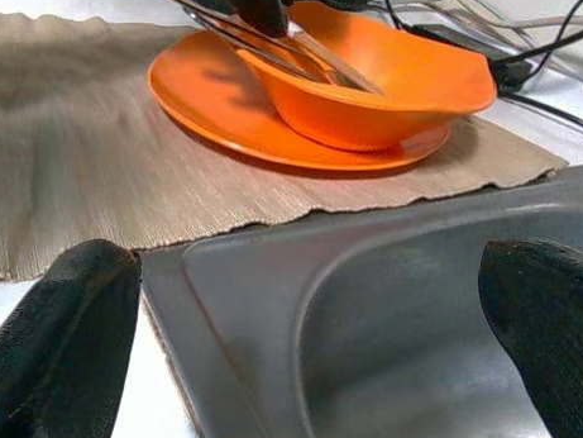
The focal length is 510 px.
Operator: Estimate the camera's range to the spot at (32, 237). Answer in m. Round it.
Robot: 0.22 m.
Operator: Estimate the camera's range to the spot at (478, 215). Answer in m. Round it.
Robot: 0.33 m.
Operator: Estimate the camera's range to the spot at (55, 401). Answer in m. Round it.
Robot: 0.06 m.
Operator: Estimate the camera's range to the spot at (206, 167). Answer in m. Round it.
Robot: 0.29 m.
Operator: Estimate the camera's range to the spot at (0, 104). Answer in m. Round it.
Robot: 0.31 m.
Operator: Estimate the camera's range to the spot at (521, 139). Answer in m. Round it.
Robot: 0.42 m.
